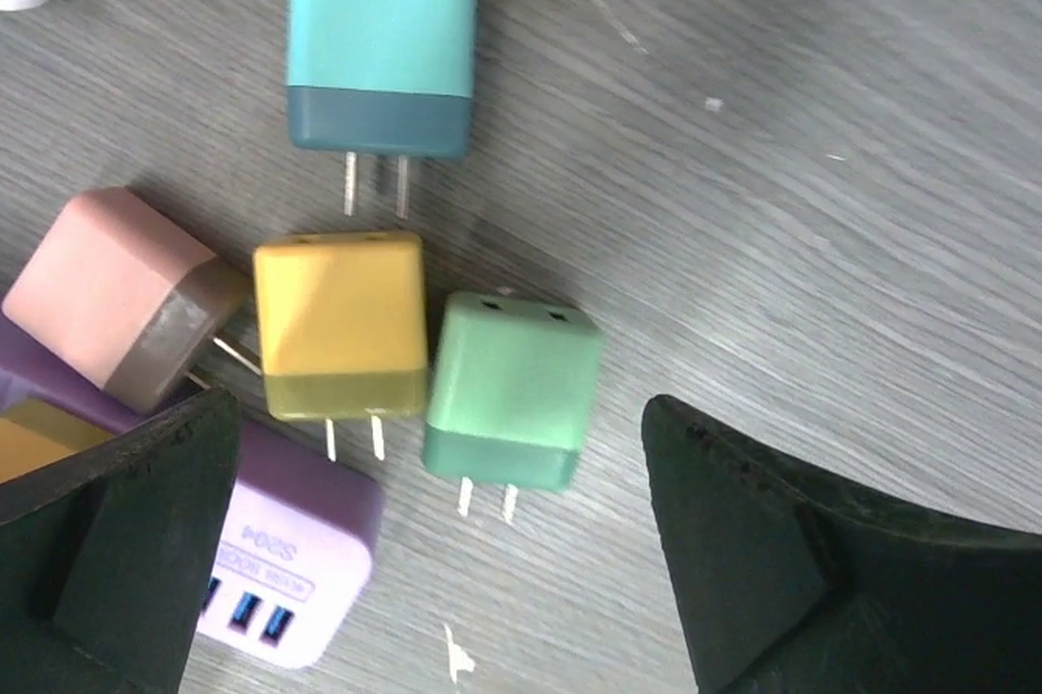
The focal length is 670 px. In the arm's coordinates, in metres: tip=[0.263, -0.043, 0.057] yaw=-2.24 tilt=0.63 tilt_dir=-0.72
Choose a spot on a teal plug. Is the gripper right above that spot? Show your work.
Teal plug: at (384, 2)
Where the gripper would land: (437, 379)
Gap right in the image ~ -0.011 m
Gap up in the image ~ 0.085 m
Image right, in the arm's axes = (cos(yaw), sin(yaw)) = (cos(-2.24), sin(-2.24)) = (-0.620, -0.784)
Image up, in the arm's axes = (-sin(yaw), cos(yaw)) = (0.784, -0.620)
Move = gap right * image right + gap up * image up = -0.011 * (-0.620, -0.784) + 0.085 * (0.784, -0.620) = (0.073, -0.044) m
Target = tip + move = (0.263, -0.043) + (0.073, -0.044) = (0.336, -0.087) m
Length of the move = sqrt(0.073**2 + (-0.044)**2) = 0.085 m
Lined up (within 0.02 m)? 0.085 >= 0.02, so no
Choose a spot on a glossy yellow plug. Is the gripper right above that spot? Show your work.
Glossy yellow plug: at (36, 433)
Where the gripper would land: (437, 379)
Gap right in the image ~ -0.090 m
Gap up in the image ~ -0.007 m
Image right, in the arm's axes = (cos(yaw), sin(yaw)) = (cos(-2.24), sin(-2.24)) = (-0.620, -0.784)
Image up, in the arm's axes = (-sin(yaw), cos(yaw)) = (0.784, -0.620)
Move = gap right * image right + gap up * image up = -0.090 * (-0.620, -0.784) + (-0.007) * (0.784, -0.620) = (0.050, 0.075) m
Target = tip + move = (0.263, -0.043) + (0.050, 0.075) = (0.313, 0.032) m
Length of the move = sqrt(0.050**2 + 0.075**2) = 0.090 m
Lined up (within 0.02 m)? 0.090 >= 0.02, so no
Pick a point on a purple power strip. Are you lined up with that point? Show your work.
Purple power strip: at (292, 569)
Where the gripper would land: (437, 379)
Gap right in the image ~ -0.039 m
Gap up in the image ~ -0.052 m
Image right, in the arm's axes = (cos(yaw), sin(yaw)) = (cos(-2.24), sin(-2.24)) = (-0.620, -0.784)
Image up, in the arm's axes = (-sin(yaw), cos(yaw)) = (0.784, -0.620)
Move = gap right * image right + gap up * image up = -0.039 * (-0.620, -0.784) + (-0.052) * (0.784, -0.620) = (-0.017, 0.063) m
Target = tip + move = (0.263, -0.043) + (-0.017, 0.063) = (0.246, 0.020) m
Length of the move = sqrt((-0.017)**2 + 0.063**2) = 0.065 m
Lined up (within 0.02 m)? 0.065 >= 0.02, so no
